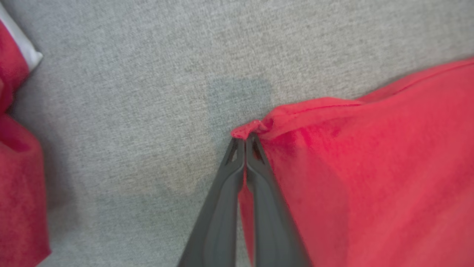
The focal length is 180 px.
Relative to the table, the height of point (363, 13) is 0.0 cm.
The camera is 9.4 cm above the table.
